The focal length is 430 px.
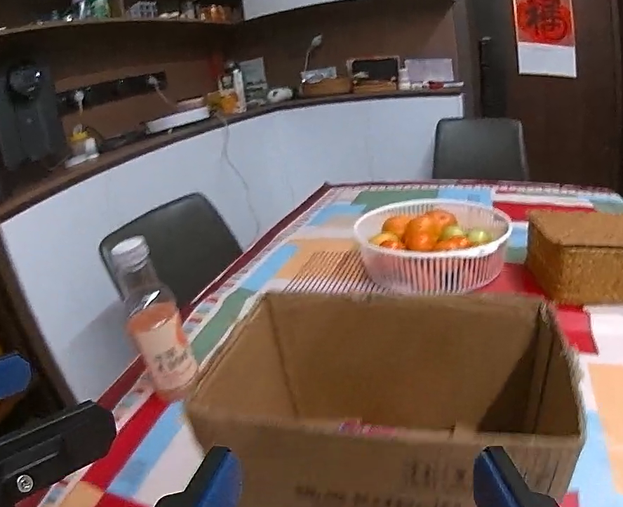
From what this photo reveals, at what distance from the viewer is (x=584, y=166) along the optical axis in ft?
6.912

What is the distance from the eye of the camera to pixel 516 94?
210.3cm

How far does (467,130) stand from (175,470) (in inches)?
65.37

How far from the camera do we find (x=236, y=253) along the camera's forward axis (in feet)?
3.706

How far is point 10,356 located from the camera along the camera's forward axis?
0.158 m

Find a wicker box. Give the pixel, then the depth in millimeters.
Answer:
(610,256), 487 millimeters

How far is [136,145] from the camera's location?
4.434 feet

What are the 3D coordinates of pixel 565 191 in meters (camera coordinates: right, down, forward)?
(0.677, -0.197, 1.029)

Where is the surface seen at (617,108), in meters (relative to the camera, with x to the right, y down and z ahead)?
(1.647, -0.910, 1.894)

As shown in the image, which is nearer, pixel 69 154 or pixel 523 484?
pixel 523 484

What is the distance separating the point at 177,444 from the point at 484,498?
39.8 centimetres

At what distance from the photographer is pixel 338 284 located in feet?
2.279

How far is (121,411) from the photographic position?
1.554ft

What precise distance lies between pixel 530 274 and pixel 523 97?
1911mm

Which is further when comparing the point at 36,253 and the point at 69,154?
the point at 69,154

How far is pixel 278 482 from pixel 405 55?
2236 mm

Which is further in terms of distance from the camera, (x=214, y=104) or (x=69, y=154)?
(x=214, y=104)

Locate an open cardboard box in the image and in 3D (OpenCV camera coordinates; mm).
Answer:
(393, 414), at (74, 146, 370)

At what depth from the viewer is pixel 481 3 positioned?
1.958m
